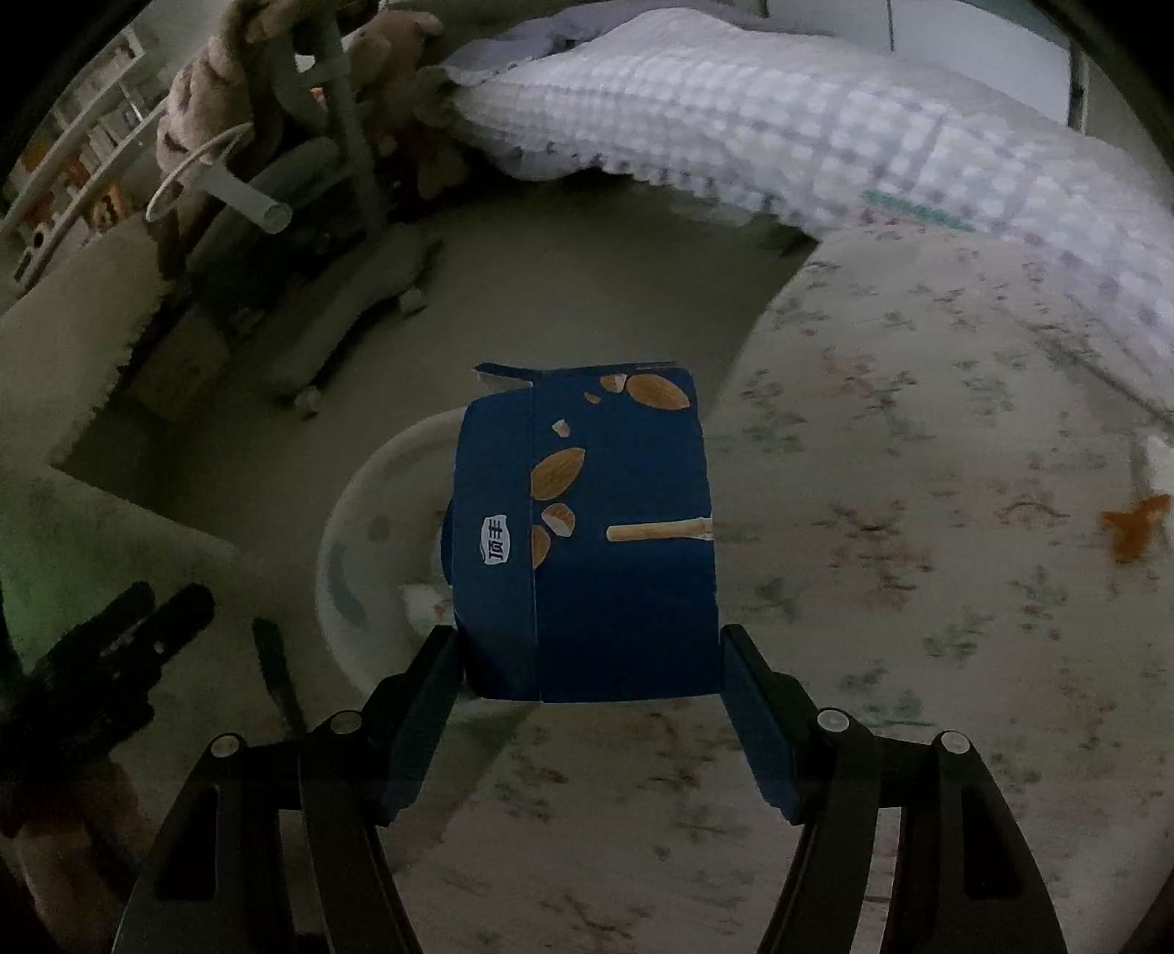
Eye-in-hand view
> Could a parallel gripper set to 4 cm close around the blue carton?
no
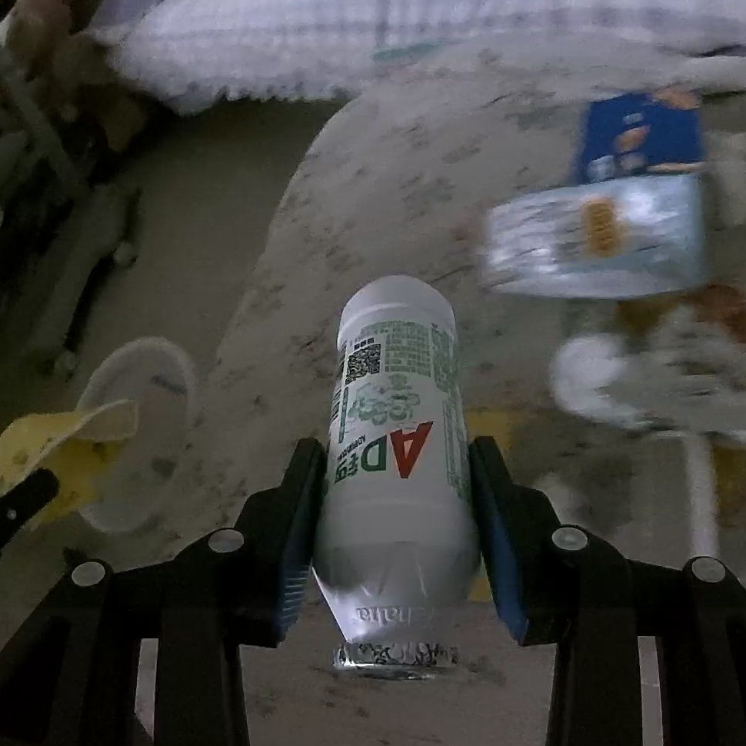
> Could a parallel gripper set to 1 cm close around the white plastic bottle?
no
